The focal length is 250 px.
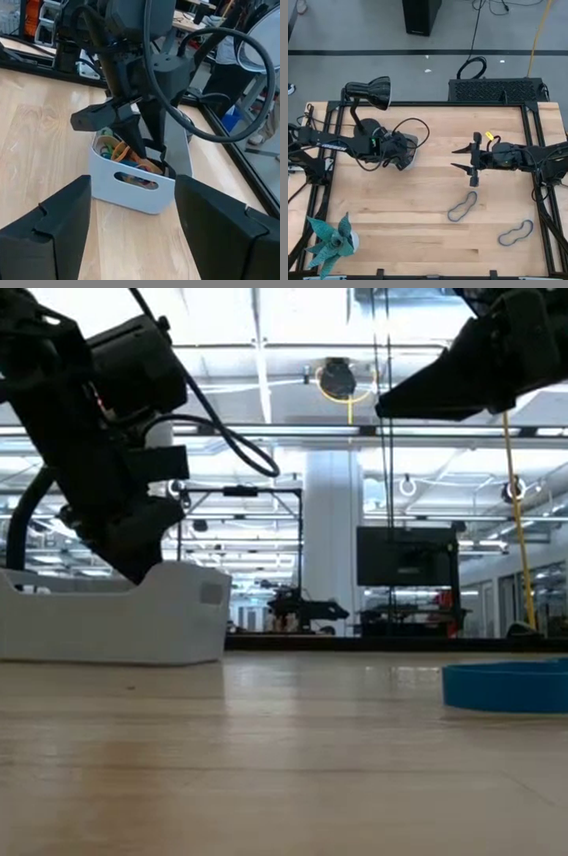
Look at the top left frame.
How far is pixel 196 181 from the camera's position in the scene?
3.96 inches

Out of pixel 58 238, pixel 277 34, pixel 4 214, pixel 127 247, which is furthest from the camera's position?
pixel 277 34

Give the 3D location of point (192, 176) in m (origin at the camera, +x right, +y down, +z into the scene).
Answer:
(0.065, 0.046, 0.331)

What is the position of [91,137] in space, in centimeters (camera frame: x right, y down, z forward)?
(-8.9, -0.3, 44.6)

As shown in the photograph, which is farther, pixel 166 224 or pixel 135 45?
pixel 166 224

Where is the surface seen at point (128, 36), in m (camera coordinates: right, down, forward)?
(-0.012, -0.100, 0.243)

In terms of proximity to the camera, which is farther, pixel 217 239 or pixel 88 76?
pixel 88 76

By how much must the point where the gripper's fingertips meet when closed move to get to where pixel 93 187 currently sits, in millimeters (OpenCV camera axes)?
(-59, 44, 222)

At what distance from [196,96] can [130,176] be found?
17.05 inches

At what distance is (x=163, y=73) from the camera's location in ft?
0.906

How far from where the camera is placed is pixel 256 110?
3.195m

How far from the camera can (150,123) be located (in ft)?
1.251

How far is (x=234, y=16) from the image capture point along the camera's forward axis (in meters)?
0.408

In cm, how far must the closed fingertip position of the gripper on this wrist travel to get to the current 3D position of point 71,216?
4.2

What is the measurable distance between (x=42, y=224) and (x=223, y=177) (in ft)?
1.548

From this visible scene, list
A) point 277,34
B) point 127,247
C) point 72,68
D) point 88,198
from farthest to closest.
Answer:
1. point 72,68
2. point 277,34
3. point 127,247
4. point 88,198

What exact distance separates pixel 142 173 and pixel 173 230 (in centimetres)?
10.6

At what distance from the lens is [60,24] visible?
0.499m

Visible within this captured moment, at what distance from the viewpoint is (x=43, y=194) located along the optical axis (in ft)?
1.052

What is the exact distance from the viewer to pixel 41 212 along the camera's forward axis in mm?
67

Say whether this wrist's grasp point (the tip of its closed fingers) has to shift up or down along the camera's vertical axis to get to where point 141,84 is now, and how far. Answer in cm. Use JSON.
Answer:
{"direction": "up", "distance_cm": 8.5}

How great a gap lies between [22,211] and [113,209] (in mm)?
120

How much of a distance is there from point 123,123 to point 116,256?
0.523 ft

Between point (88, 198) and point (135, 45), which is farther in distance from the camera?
point (135, 45)

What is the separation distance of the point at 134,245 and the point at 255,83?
3070 millimetres

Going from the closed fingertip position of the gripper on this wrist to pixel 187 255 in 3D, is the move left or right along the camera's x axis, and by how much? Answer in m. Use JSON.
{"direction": "right", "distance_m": 0.063}

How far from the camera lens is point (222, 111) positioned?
73.1cm
